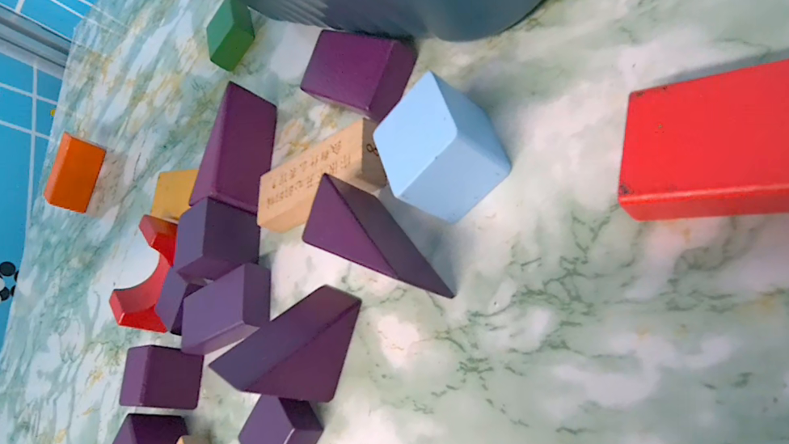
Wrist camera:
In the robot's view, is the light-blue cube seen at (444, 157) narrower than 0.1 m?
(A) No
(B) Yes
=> B
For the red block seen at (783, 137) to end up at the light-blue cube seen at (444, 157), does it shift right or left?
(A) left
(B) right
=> A
